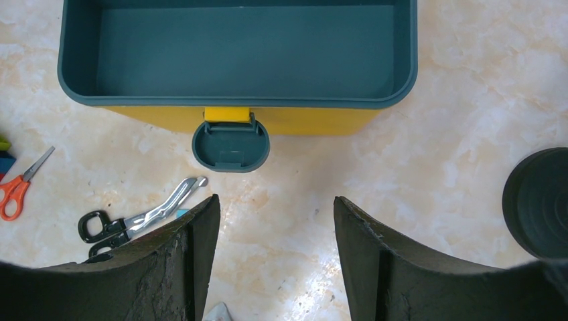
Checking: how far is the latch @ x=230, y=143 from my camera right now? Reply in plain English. The z-distance from the camera to the latch @ x=230, y=143 is 18.3 cm.
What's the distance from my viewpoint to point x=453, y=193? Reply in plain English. The camera is separated from point x=453, y=193 by 27.8 cm.
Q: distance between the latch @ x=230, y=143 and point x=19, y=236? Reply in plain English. The estimated distance from point x=19, y=236 to the latch @ x=230, y=143 is 29.4 cm.
